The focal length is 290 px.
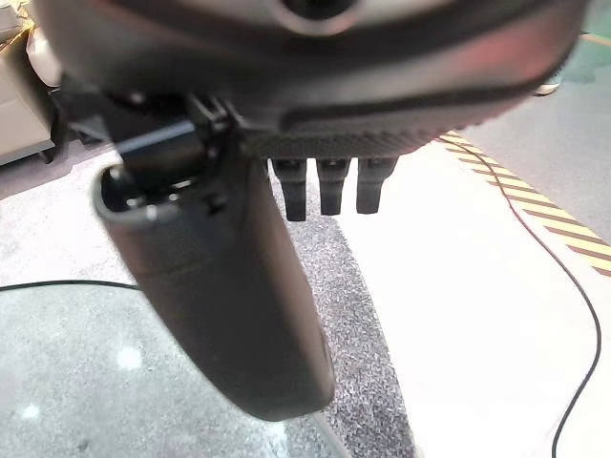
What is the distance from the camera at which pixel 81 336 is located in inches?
21.16

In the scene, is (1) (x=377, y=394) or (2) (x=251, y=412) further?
(1) (x=377, y=394)

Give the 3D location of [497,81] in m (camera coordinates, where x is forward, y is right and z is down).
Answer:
(0.051, 0.034, -0.027)

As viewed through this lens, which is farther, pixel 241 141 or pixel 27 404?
pixel 27 404

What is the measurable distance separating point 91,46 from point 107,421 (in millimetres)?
551

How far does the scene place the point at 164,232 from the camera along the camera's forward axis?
1.92 inches

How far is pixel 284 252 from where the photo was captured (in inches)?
2.66

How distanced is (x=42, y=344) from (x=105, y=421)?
0.238 m

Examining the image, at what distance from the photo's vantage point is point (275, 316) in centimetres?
6.4

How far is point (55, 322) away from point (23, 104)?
0.807 metres

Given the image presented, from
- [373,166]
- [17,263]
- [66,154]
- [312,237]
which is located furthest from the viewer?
[66,154]

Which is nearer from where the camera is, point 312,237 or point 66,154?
point 312,237

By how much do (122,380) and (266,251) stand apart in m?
0.540

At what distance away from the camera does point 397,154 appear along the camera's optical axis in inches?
2.92

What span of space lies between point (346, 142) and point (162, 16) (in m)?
0.038

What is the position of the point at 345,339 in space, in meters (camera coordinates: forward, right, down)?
(0.428, 0.061, 0.151)

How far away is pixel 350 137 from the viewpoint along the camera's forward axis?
61 millimetres

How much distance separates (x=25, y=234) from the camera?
0.853 meters

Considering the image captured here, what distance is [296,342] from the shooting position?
0.069 m

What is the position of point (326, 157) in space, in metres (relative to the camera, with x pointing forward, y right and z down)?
(0.072, 0.005, -0.020)

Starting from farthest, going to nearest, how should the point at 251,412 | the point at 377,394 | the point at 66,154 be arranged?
the point at 66,154 → the point at 377,394 → the point at 251,412

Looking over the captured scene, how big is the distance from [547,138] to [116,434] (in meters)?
1.432

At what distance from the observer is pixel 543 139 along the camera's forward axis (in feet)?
3.366
